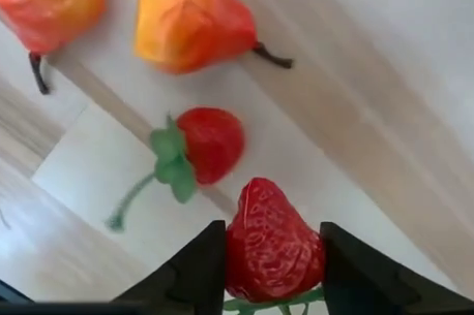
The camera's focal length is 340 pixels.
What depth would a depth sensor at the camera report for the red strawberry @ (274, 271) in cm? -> 8.8
